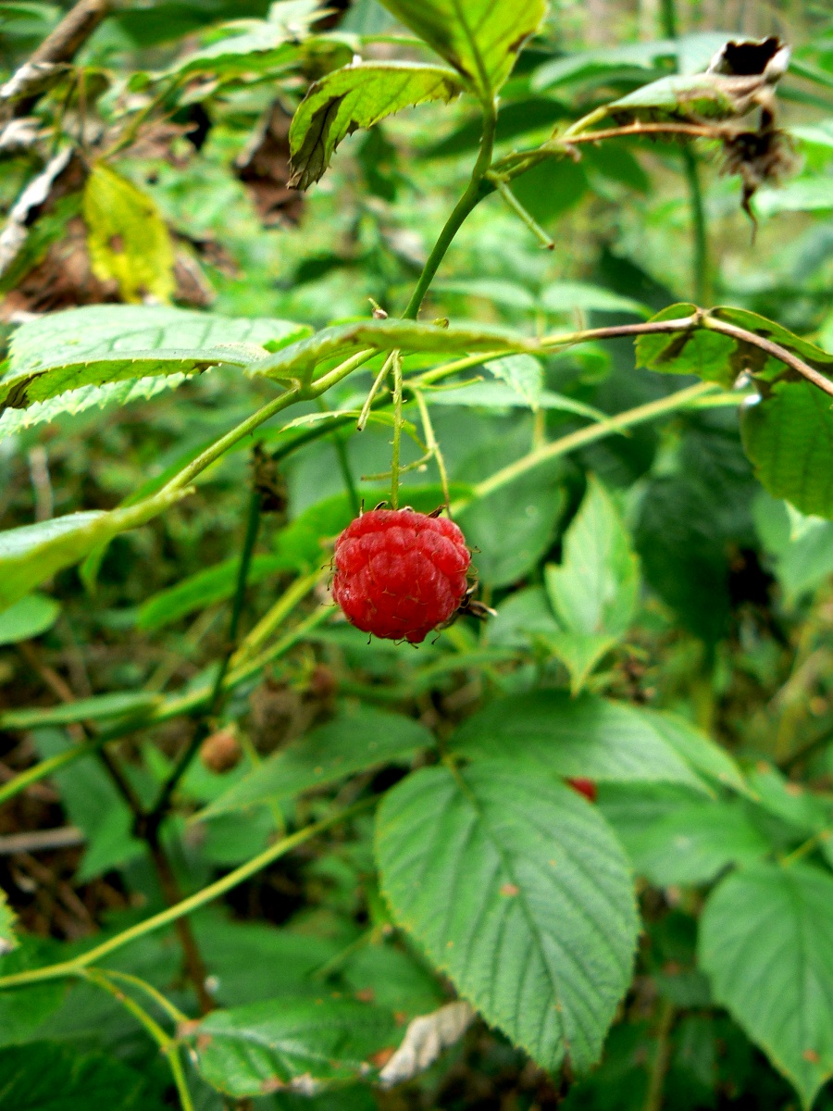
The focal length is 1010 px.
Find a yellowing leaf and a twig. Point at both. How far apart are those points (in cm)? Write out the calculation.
Yellowing leaf: pixel (127, 237), depth: about 18.2 cm
Twig: pixel (218, 680), depth: about 16.5 cm
Difference in the image plane: about 8.1 cm
Depth difference = 18.2 - 16.5 = 1.7 cm
Total distance = sqrt(difference in the image plane^2 + depth difference^2) = sqrt(8.1^2 + 1.7^2) = 8.3 cm
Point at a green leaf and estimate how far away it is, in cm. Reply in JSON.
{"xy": [515, 901], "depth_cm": 13.7}
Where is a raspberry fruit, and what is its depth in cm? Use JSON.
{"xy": [400, 572], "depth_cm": 11.5}
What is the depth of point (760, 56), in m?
0.11
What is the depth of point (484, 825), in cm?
14.6
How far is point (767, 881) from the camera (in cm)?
19.4
